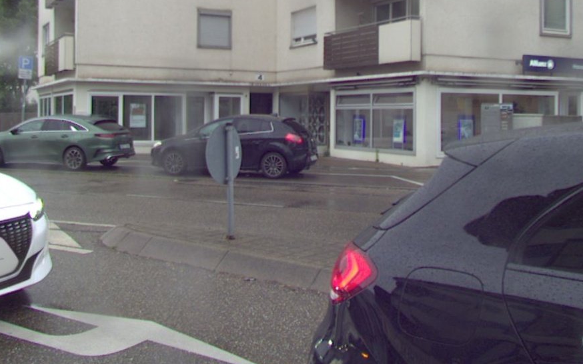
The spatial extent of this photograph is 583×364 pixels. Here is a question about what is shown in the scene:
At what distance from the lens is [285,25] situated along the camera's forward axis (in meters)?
25.9

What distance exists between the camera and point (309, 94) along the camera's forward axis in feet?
80.5

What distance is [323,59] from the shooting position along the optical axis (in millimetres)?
23435

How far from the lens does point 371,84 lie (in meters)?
20.7

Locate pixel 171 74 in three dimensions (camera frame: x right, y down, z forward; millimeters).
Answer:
(-4524, -3923, 24571)

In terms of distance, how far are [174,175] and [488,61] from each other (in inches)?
397

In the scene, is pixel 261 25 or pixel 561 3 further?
pixel 261 25

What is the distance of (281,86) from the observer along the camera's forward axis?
83.7 feet

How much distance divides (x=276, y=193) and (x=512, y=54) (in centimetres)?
1083

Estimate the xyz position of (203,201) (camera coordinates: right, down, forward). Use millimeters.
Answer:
(-1531, 315, 11549)

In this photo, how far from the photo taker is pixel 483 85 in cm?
1976

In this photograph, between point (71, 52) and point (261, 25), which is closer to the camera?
point (71, 52)

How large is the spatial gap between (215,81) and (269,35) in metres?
2.97

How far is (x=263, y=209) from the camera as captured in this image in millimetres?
10626

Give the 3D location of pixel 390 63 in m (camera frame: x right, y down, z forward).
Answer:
(2.92, -3.42, 19.56)

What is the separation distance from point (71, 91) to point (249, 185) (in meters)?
11.4

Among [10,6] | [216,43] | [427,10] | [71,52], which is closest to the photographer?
[427,10]

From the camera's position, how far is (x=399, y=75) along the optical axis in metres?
19.3

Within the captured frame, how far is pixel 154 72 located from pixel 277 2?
5.85 meters

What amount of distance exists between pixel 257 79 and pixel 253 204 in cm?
1583

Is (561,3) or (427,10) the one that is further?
(561,3)

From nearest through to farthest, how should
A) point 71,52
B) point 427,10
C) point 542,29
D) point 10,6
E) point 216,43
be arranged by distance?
point 427,10 → point 542,29 → point 71,52 → point 216,43 → point 10,6

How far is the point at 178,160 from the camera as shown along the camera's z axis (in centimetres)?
1630
